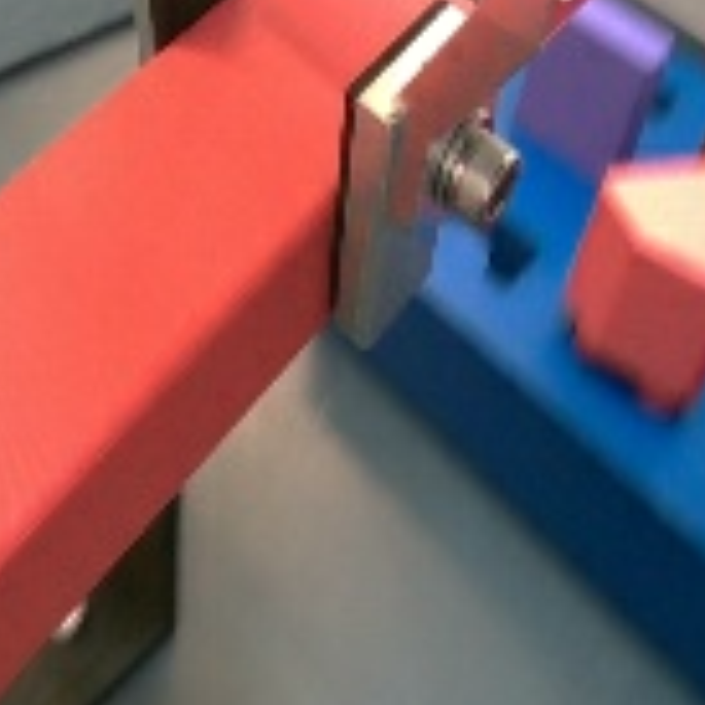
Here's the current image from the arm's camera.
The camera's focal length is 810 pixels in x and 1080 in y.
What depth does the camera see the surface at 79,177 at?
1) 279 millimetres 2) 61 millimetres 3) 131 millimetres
3) 131 millimetres
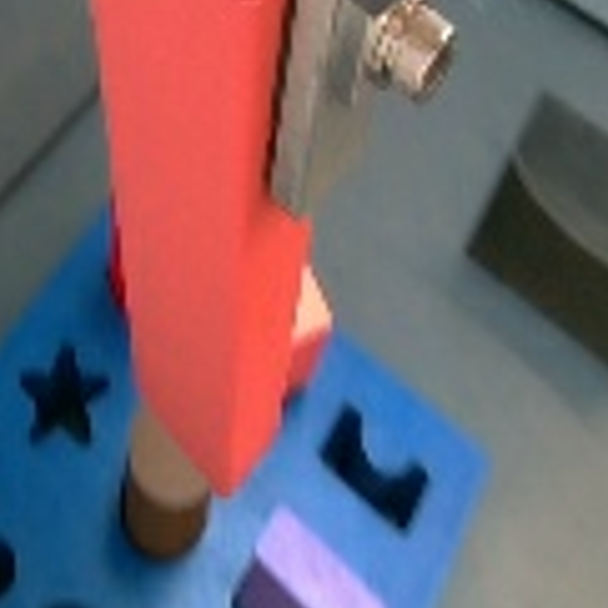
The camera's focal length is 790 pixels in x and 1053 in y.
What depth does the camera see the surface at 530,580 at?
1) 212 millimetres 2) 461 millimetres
2) 461 millimetres
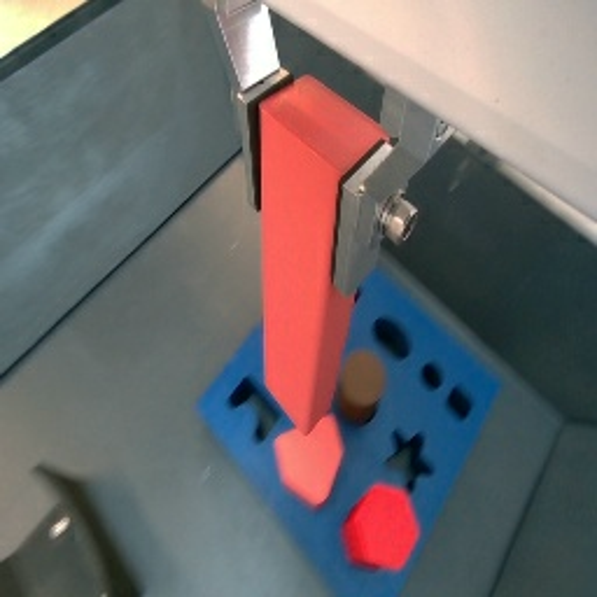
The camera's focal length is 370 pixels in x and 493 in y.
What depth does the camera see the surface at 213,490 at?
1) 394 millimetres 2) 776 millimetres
1) 394 millimetres
